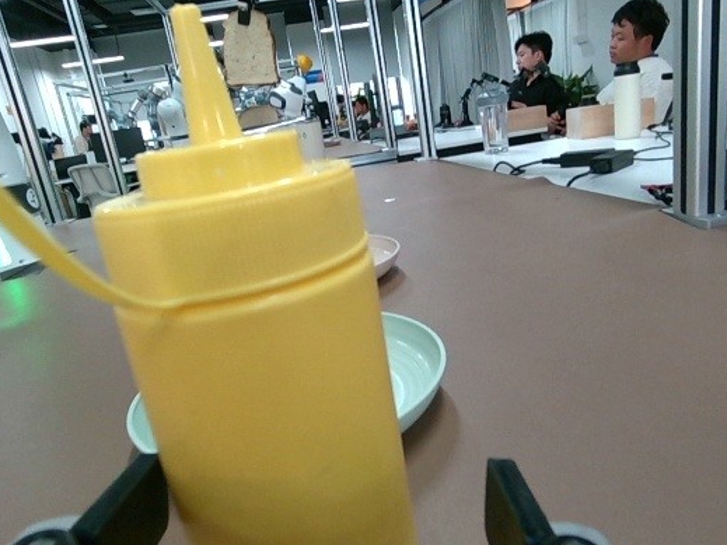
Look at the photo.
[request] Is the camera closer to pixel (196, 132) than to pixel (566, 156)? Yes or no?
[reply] Yes
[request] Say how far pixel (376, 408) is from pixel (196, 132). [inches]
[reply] 2.9
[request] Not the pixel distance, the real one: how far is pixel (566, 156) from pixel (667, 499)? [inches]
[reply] 41.0
